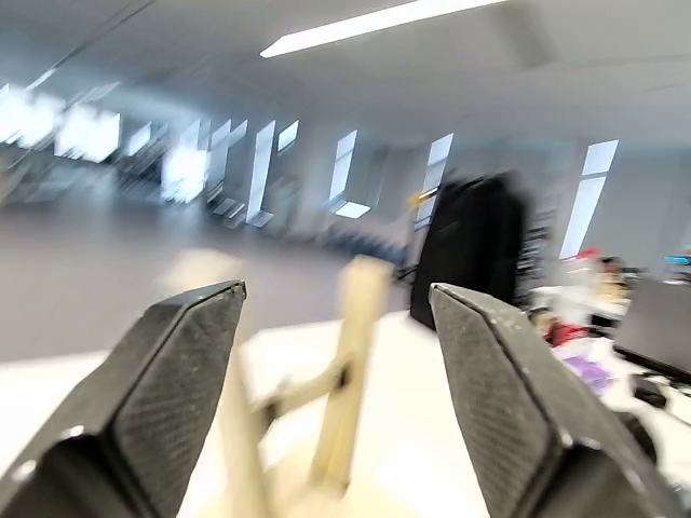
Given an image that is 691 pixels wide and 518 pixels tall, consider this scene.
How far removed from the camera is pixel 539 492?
0.170 ft

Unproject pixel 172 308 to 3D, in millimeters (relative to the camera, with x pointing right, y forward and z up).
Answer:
(-37, 70, -7)

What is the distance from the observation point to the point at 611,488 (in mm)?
45

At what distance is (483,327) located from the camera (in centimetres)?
6.8

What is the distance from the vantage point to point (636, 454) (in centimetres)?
4.8

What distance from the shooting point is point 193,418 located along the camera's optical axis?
0.233 ft

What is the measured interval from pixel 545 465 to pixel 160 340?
0.07 m

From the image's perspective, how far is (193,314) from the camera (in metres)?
0.07

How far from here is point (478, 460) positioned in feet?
0.22

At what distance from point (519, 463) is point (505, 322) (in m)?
0.03

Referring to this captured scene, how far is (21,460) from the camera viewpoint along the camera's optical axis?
4.2 cm

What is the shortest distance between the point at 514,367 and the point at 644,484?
22mm

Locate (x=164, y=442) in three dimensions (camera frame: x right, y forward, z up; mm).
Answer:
(-34, 62, -31)

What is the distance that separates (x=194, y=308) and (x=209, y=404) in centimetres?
2.5

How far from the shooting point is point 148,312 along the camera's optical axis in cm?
7.0

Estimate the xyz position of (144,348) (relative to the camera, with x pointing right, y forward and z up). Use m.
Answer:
(-0.037, 0.060, -0.013)

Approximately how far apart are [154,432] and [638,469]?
7.7 centimetres
